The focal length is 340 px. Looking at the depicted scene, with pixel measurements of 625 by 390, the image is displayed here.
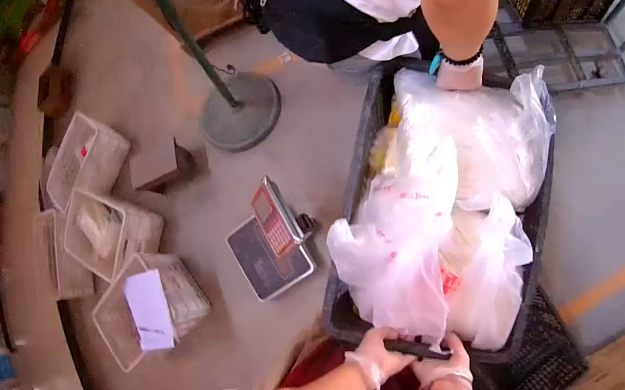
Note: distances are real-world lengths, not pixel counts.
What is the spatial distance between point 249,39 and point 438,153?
1419mm

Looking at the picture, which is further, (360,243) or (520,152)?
(520,152)

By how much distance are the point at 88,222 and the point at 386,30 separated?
1.73 meters

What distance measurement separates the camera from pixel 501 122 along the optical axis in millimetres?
479

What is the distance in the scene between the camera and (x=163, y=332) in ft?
3.98

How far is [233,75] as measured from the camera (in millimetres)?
1627

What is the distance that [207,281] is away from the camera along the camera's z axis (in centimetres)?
152.2

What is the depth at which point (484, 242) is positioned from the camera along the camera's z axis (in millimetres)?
416

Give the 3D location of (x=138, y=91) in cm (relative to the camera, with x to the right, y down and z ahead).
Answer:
(-113.3, -65.9, 187.9)

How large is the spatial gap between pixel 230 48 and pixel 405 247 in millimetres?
1546

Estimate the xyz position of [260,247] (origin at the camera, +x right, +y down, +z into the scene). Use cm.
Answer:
(-21.3, 21.0, 134.4)

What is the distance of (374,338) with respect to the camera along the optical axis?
0.46 meters

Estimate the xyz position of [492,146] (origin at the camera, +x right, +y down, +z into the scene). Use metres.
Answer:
(0.286, -0.079, 0.479)

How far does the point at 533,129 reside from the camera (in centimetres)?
45.8

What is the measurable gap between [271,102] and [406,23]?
1.16 m

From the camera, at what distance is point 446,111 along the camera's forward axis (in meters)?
0.50

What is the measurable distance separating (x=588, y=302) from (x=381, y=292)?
6.876ft

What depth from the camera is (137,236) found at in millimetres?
1485

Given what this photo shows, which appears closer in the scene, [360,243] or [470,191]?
[360,243]

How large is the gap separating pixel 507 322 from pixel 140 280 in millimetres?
1375
